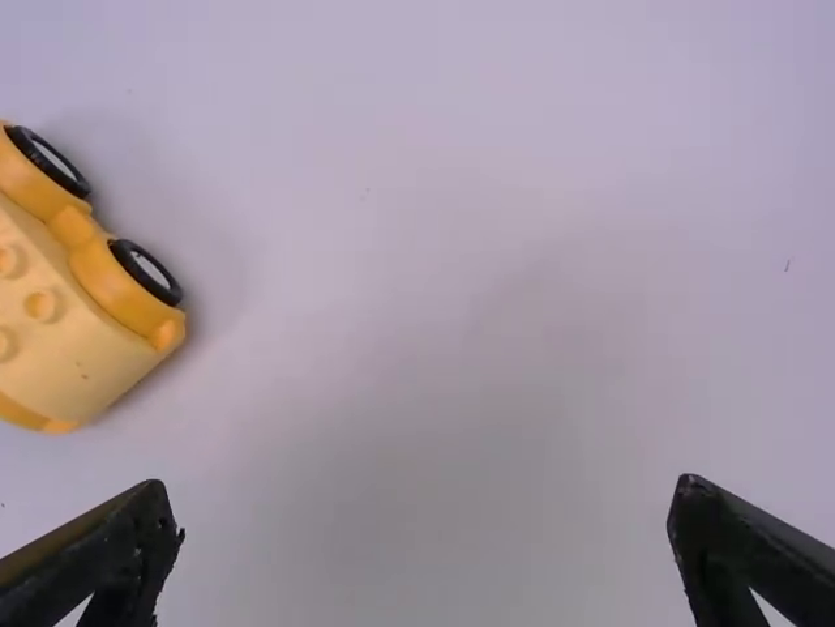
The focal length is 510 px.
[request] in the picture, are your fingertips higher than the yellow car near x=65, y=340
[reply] No.
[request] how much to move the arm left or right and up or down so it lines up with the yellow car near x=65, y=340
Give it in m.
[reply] Left 0.097m; up 0.008m.
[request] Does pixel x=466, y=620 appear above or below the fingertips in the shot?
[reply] Below.
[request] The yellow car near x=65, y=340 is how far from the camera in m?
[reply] 0.137m.
